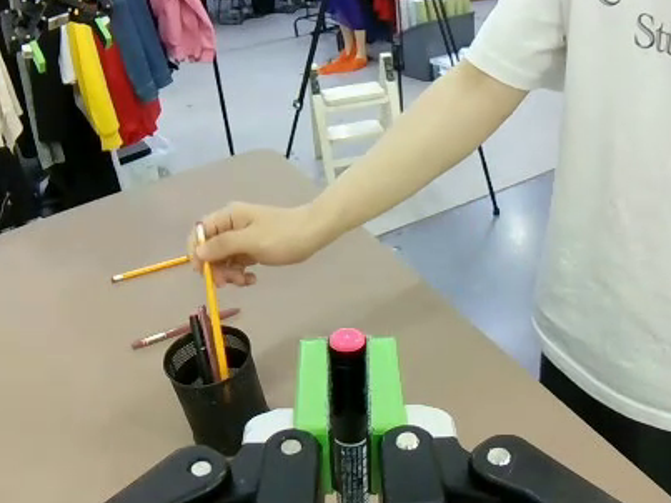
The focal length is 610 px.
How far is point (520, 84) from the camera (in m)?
0.613
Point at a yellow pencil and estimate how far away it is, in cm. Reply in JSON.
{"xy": [218, 343], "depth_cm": 54.9}
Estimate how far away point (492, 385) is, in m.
0.583
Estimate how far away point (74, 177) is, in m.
2.080
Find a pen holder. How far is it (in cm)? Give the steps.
Location: (218, 410)
Endpoints: (180, 403), (259, 382)
Size in the image = √((259 - 180)² + (403 - 382)²) = 82 px
True size ≈ 7.5 cm
Distance = focal length · true size / size in the image = 610 · 7.5 / 82 = 55.8 cm
